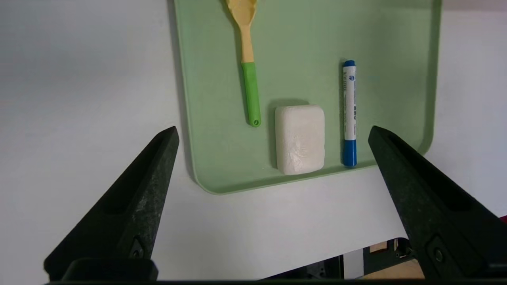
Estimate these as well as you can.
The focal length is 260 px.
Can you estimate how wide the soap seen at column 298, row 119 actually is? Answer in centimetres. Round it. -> 6 centimetres
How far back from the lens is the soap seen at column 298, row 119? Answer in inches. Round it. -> 12 inches
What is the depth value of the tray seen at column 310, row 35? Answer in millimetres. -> 328 millimetres
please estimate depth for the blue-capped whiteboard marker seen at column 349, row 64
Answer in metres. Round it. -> 0.34 metres
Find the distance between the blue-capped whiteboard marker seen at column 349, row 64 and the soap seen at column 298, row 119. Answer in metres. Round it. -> 0.11 metres
